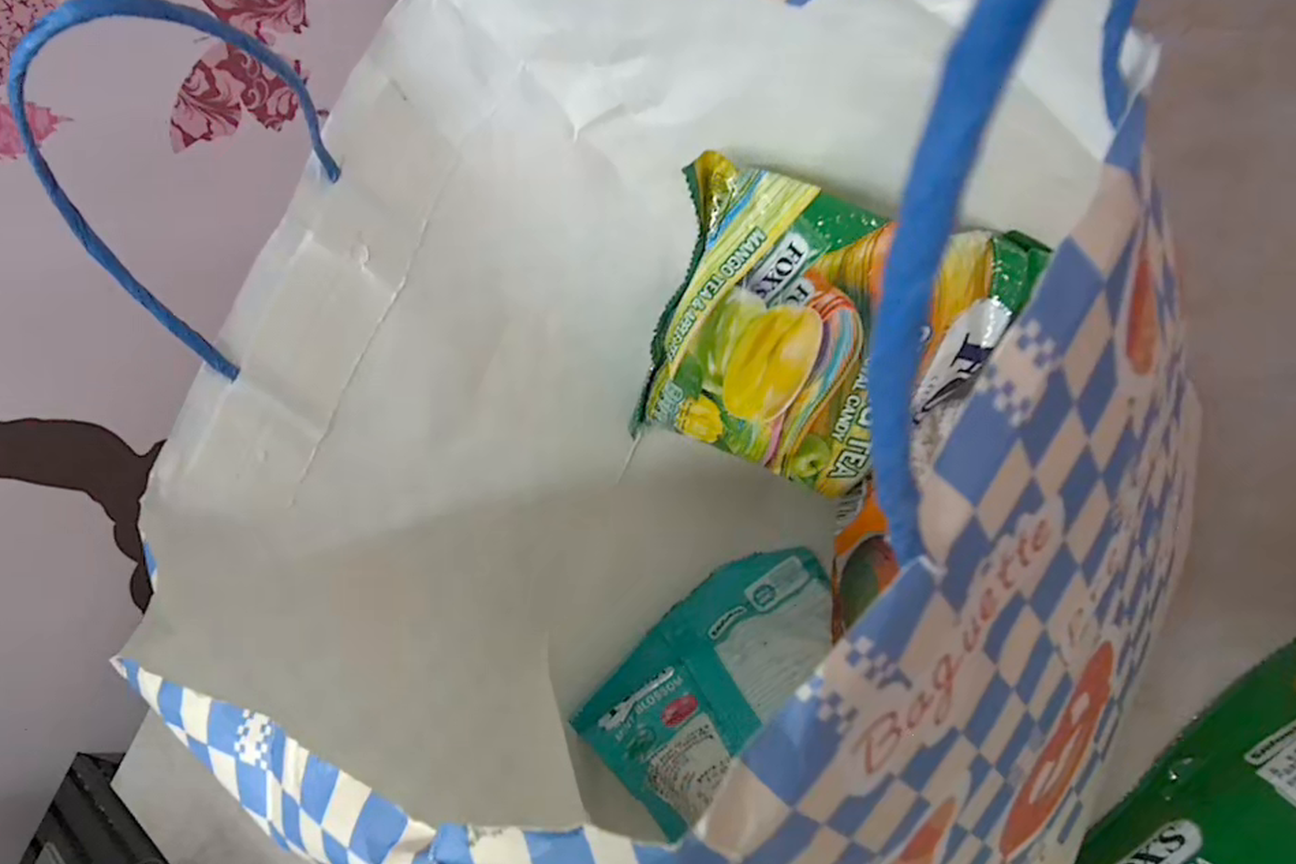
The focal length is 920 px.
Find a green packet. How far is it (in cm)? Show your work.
Pixel: (717, 665)
Edges: (623, 782), (817, 561)
Size in pixels = sqrt((817 - 623)^2 + (782 - 561)^2) = 294 px
Actual size: about 13.2 cm
Distance from the camera = focal length * actual size / size in pixels = 920 * 13.2 / 294 = 41.3 cm
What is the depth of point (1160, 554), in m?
0.215
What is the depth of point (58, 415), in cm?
70.4
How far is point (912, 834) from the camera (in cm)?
16.4
